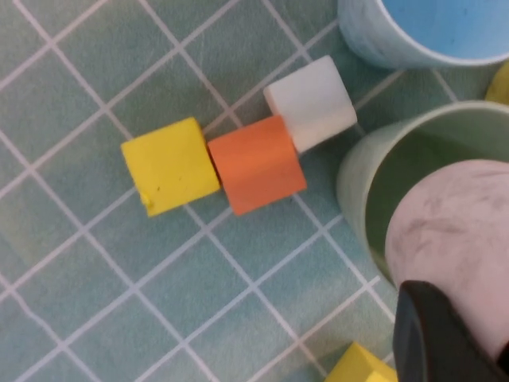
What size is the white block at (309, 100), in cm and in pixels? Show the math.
Actual size ≈ 3.5 cm
Opposite edges: (295, 72), (329, 138)
Size in pixels = √((329 − 295)² + (138 − 72)²) = 74 px
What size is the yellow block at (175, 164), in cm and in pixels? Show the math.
Actual size ≈ 3.5 cm
Opposite edges: (134, 181), (207, 153)
Size in pixels = √((207 − 134)² + (181 − 153)²) = 78 px
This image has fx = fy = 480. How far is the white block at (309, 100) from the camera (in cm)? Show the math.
Distance from the camera = focal length × actual size / size in pixels = 480 × 3.5 / 74 = 22.7 cm
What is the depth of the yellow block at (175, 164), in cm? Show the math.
Distance from the camera = focal length × actual size / size in pixels = 480 × 3.5 / 78 = 21.5 cm
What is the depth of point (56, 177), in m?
0.252
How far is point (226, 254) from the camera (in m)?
0.261
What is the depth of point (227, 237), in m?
0.261
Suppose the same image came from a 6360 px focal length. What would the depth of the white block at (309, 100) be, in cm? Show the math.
Distance from the camera = focal length × actual size / size in pixels = 6360 × 3.5 / 74 = 300.8 cm
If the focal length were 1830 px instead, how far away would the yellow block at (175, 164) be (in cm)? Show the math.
Distance from the camera = focal length × actual size / size in pixels = 1830 × 3.5 / 78 = 82.1 cm
